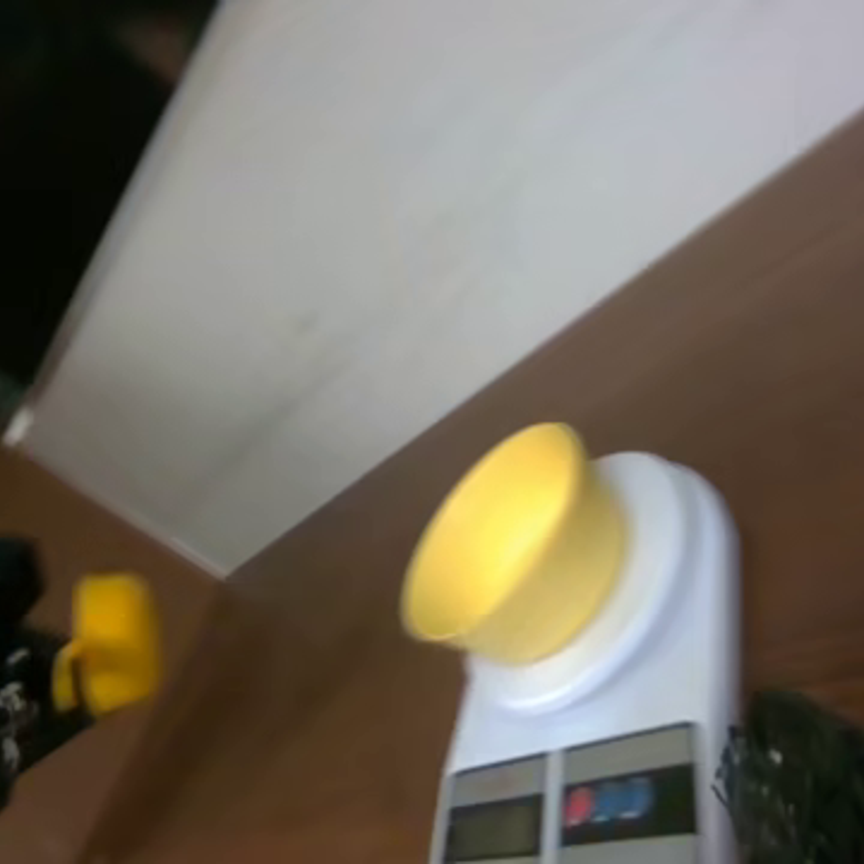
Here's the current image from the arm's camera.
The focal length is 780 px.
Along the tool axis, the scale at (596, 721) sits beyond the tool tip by 7 inches.
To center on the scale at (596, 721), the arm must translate right.
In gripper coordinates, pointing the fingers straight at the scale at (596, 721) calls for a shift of 4 inches right and 7 inches down.
